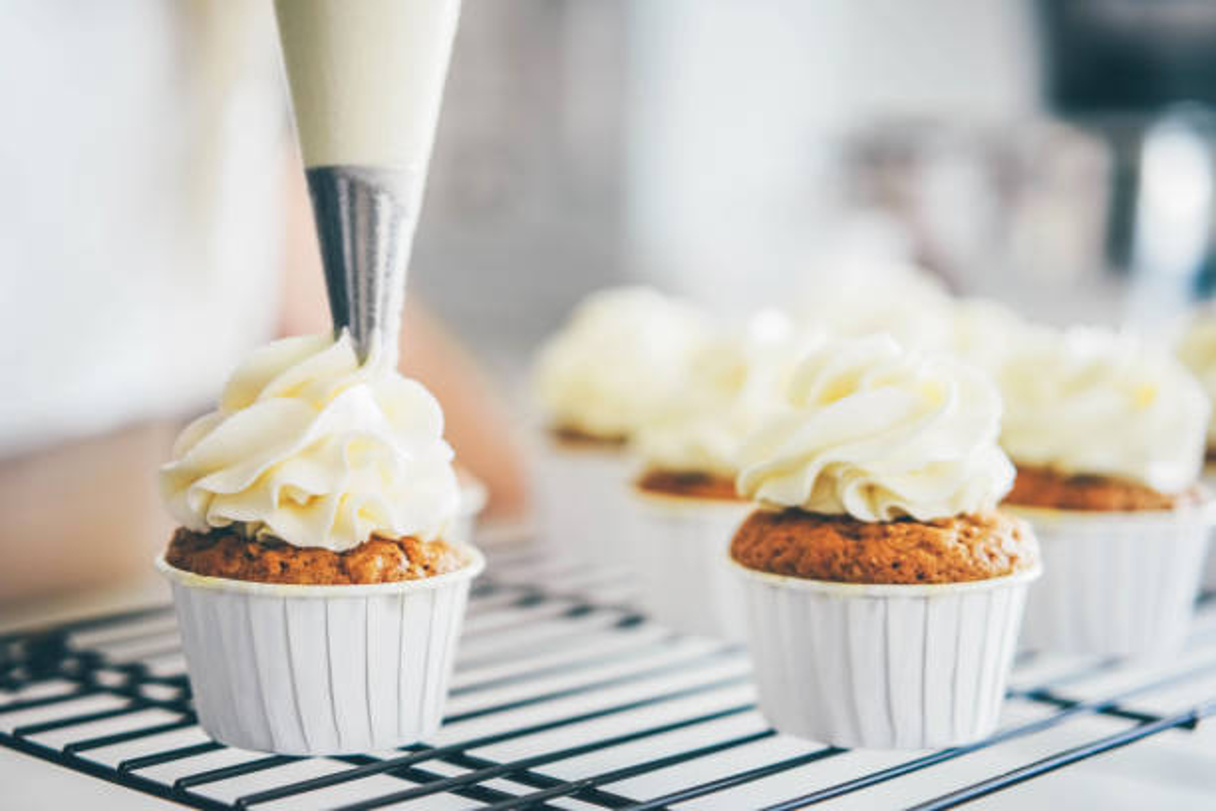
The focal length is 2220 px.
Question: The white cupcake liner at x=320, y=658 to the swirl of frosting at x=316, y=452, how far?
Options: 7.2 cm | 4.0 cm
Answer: 4.0 cm

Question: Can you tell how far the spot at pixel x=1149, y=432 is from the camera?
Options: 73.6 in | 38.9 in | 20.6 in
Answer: 20.6 in

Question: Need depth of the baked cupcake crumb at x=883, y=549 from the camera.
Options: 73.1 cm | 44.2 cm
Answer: 44.2 cm

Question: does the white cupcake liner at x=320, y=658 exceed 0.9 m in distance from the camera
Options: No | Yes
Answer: No

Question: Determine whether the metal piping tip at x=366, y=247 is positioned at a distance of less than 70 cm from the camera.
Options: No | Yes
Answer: Yes

